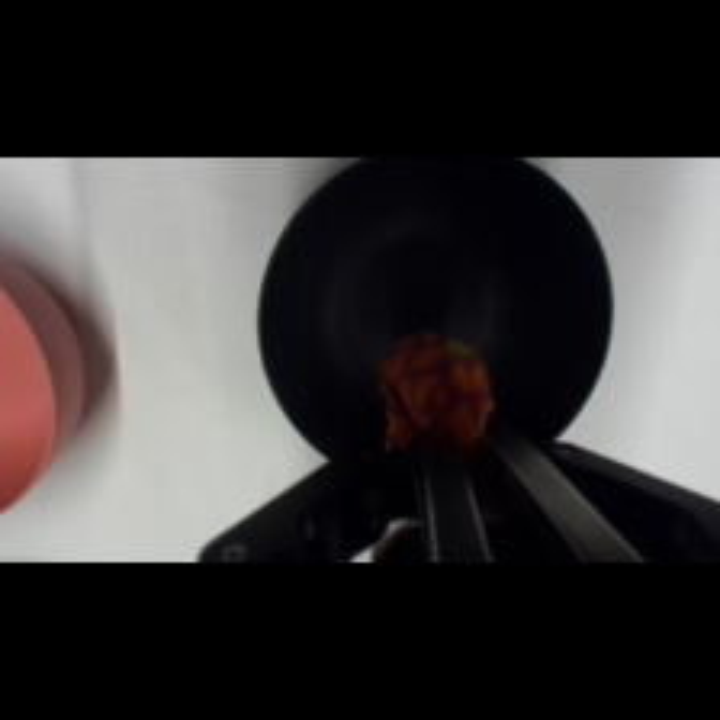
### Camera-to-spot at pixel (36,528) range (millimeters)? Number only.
285

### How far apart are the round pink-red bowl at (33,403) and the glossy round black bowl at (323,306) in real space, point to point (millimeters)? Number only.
206

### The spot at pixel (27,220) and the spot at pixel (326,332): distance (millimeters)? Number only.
195

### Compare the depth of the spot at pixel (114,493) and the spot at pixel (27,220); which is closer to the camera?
spot at pixel (27,220)

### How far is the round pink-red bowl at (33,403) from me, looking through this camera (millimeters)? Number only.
259

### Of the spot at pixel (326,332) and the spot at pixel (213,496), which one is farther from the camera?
spot at pixel (213,496)

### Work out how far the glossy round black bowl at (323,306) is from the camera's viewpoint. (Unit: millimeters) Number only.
239

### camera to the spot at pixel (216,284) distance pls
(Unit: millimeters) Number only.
248

